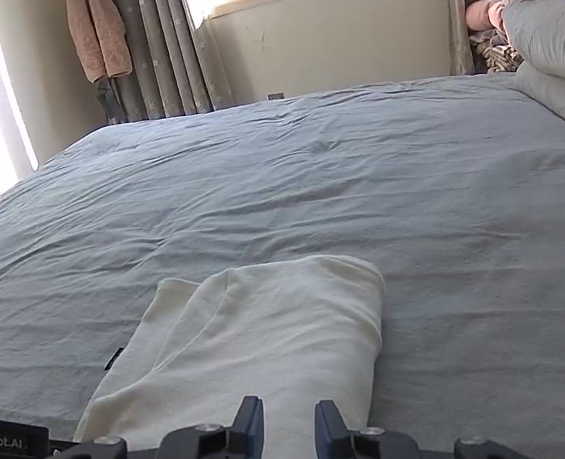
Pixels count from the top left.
Check which of the spot at pixel x=314, y=244 and the spot at pixel x=554, y=282 is farther from the camera. Format: JSON -> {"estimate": "spot at pixel x=314, y=244"}
Identify whichever of the spot at pixel x=537, y=447 and the spot at pixel x=62, y=399 lies farther from the camera. Format: JSON -> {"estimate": "spot at pixel x=62, y=399"}
Compute the depth of the spot at pixel x=529, y=266 in camera coordinates. (in inches) Format: JSON -> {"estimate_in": 13.2}
Please determine how far apart the spot at pixel x=554, y=282 and the spot at pixel x=314, y=244 are. (in inches) Format: JSON -> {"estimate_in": 8.9}
Estimate how far from the lens the spot at pixel x=226, y=165 is. (in inches) Format: JSON -> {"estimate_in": 31.9}
